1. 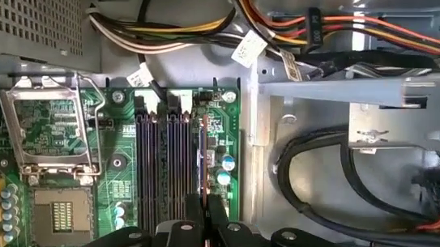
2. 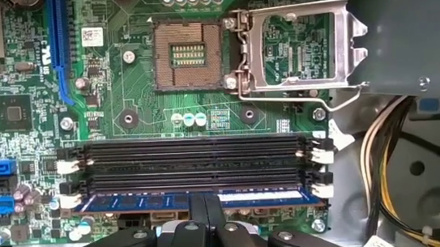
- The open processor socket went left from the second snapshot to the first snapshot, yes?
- Yes
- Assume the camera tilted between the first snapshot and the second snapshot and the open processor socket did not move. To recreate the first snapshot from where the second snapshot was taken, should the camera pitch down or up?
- Up
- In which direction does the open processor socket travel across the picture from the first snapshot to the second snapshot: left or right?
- Right
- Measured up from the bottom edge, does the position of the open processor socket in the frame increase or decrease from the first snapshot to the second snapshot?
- Increase
